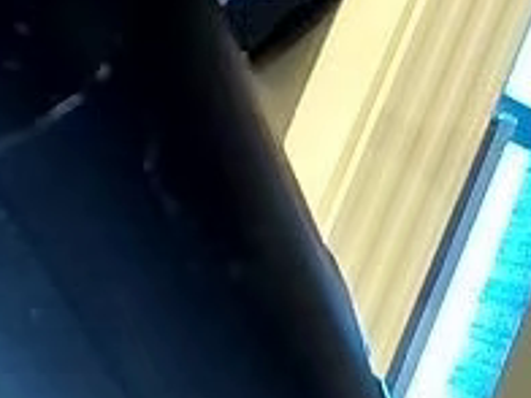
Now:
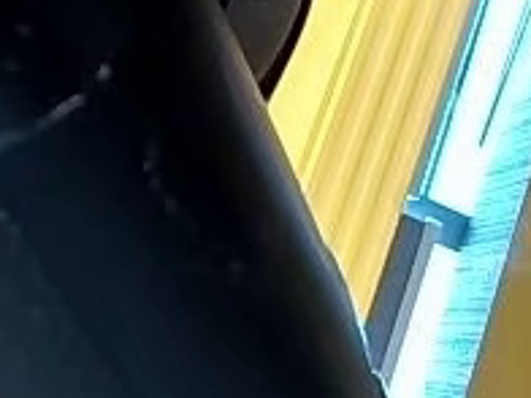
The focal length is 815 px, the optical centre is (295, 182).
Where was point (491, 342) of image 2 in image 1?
out of view
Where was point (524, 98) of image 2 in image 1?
out of view
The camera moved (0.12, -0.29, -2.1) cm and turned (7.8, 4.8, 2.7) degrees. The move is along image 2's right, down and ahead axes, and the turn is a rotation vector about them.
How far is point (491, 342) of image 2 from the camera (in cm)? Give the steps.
In image 1: out of view, so can't triangulate
Depth by eye ≈ 77.1 cm
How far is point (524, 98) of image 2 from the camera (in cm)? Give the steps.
In image 1: out of view, so can't triangulate
Depth by eye ≈ 92.3 cm
